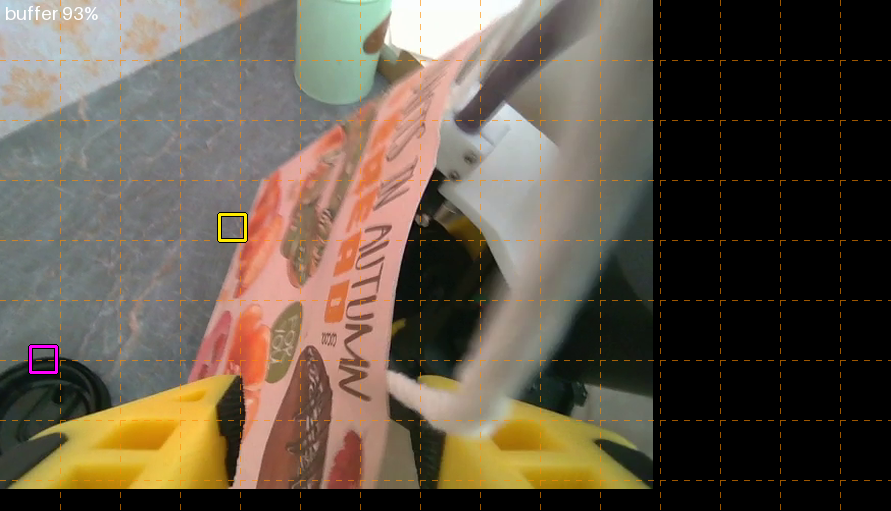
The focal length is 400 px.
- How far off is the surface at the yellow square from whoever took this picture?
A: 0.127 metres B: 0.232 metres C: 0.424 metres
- C: 0.424 metres
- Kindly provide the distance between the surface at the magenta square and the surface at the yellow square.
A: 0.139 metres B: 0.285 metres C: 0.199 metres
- C: 0.199 metres
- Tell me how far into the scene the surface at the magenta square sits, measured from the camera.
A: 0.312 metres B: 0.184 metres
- A: 0.312 metres
